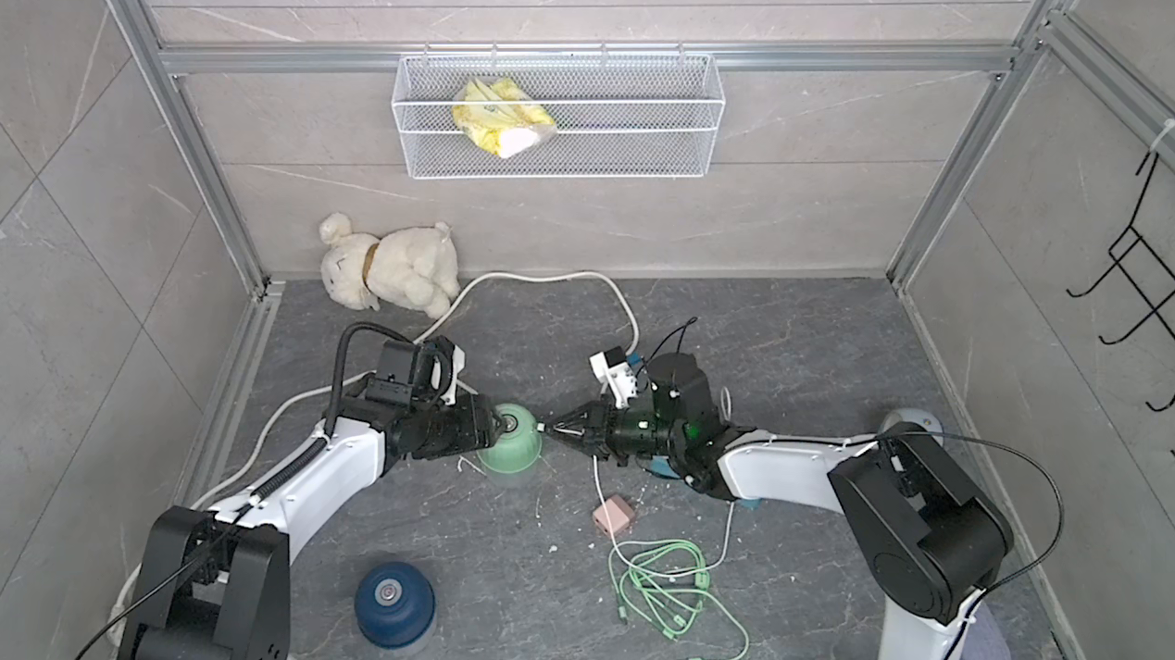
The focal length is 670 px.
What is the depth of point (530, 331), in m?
1.153
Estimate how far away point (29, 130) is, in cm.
73.6
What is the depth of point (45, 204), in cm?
75.9
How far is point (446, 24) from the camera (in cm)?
91.5
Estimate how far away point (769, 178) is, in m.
1.096
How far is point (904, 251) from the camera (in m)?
1.227
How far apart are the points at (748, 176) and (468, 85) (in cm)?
49.0
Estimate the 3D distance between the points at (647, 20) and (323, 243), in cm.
63.6
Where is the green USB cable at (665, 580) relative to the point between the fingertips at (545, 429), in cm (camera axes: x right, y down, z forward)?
15.6, 19.5, -1.0
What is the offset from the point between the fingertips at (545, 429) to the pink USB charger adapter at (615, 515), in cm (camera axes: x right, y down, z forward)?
9.4, 11.9, 2.5
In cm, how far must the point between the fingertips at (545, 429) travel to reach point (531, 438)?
2.2
